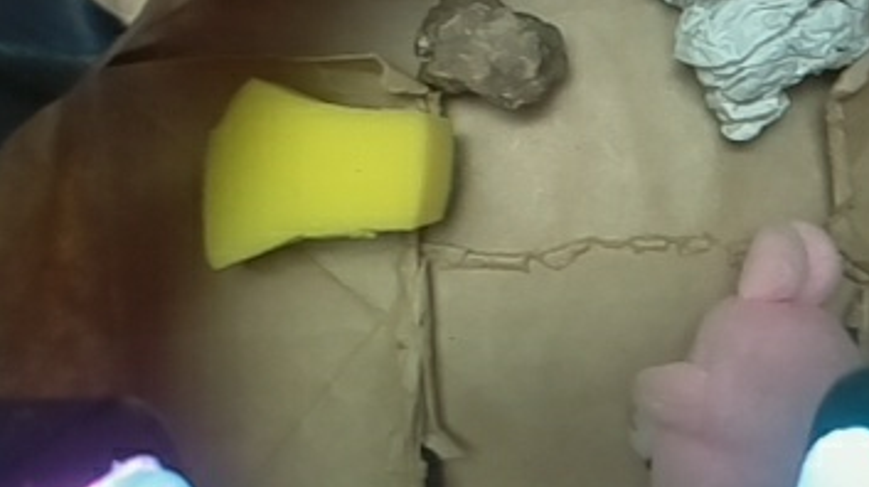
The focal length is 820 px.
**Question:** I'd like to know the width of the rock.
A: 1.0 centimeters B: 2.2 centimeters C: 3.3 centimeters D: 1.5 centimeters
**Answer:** C

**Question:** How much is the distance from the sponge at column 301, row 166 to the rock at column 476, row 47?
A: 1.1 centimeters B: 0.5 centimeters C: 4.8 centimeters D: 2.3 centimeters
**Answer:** C

